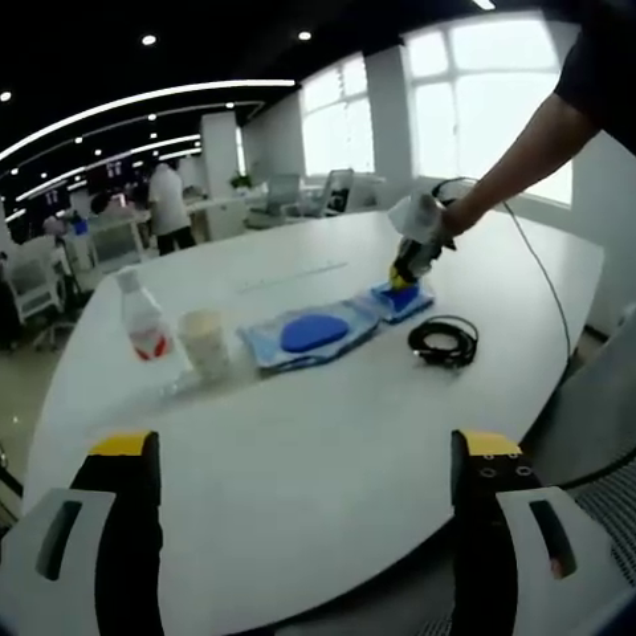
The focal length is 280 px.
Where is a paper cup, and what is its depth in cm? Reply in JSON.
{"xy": [202, 327], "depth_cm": 33.9}
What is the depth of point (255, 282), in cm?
65.6
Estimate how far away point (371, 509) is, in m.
0.196
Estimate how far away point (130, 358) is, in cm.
42.2
